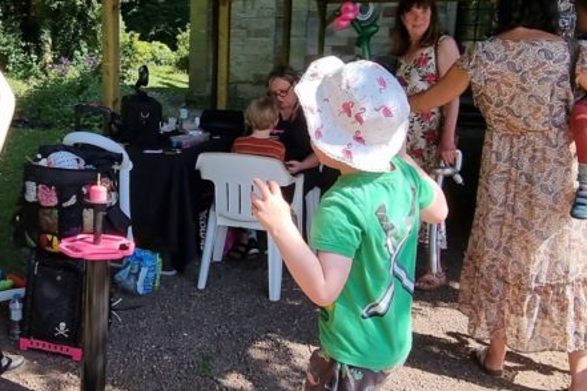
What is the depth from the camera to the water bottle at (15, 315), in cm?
355.3
